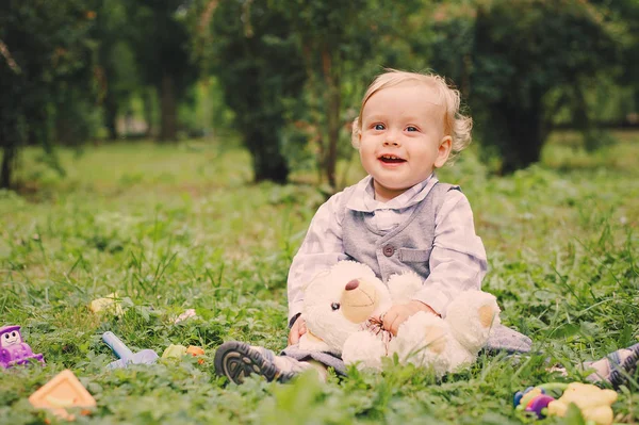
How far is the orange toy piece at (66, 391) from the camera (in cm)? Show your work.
Edges: (35, 408), (75, 376)
True size ≈ 15.2 cm
Size in pixels = √((75 - 35)² + (408 - 376)²) = 51 px
Focal length ≈ 600 px
Depth = focal length × true size / size in pixels = 600 × 15.2 / 51 = 178.8 cm
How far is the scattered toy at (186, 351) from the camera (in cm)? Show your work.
Edges: (165, 350), (204, 355)
True size ≈ 15.4 cm
Size in pixels = √((204 - 165)² + (355 - 350)²) = 39 px
Depth = focal length × true size / size in pixels = 600 × 15.4 / 39 = 236.9 cm
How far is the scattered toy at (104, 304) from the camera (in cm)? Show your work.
Edges: (88, 306), (122, 306)
True size ≈ 15.4 cm
Size in pixels = 122 - 88 = 34 px
Depth = focal length × true size / size in pixels = 600 × 15.4 / 34 = 271.8 cm
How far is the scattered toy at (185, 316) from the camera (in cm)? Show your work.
Edges: (174, 319), (196, 312)
True size ≈ 10.1 cm
Size in pixels = √((196 - 174)² + (319 - 312)²) = 23 px
Depth = focal length × true size / size in pixels = 600 × 10.1 / 23 = 263.5 cm
